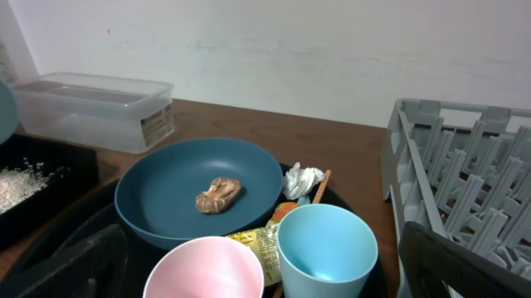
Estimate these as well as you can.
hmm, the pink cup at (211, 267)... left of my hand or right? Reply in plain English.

Left, no doubt.

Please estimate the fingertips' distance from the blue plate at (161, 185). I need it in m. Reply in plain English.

It's 0.319m.

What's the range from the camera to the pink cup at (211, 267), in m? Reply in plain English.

Somewhere near 0.212m.

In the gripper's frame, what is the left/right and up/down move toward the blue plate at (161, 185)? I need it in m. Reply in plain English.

Go 0.145m left and 0.134m down.

